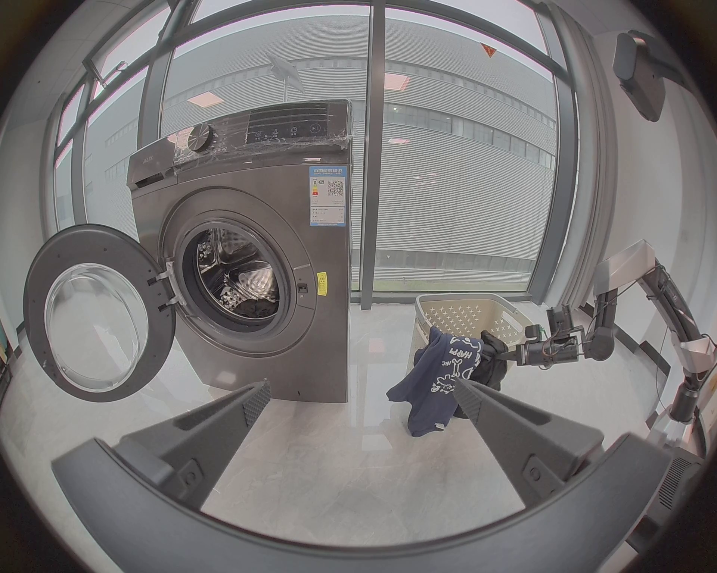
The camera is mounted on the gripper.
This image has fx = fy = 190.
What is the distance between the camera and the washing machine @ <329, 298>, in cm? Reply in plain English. 41.8 cm or so.
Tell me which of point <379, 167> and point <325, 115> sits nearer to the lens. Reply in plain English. point <325, 115>
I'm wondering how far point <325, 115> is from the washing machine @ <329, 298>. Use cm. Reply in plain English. My estimate is 35.6 cm.
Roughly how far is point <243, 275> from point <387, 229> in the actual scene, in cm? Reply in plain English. My estimate is 80.5 cm.
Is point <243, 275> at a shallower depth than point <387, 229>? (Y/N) Y
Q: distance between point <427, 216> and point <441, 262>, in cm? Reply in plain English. It comes to 33.9 cm.
